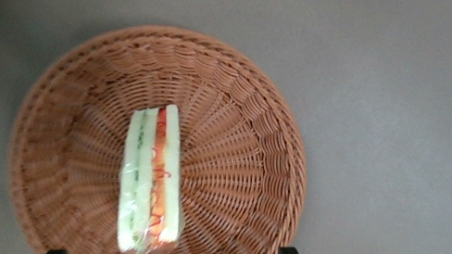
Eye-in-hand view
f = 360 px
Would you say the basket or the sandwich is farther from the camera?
The basket.
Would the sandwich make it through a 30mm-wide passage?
Nope.
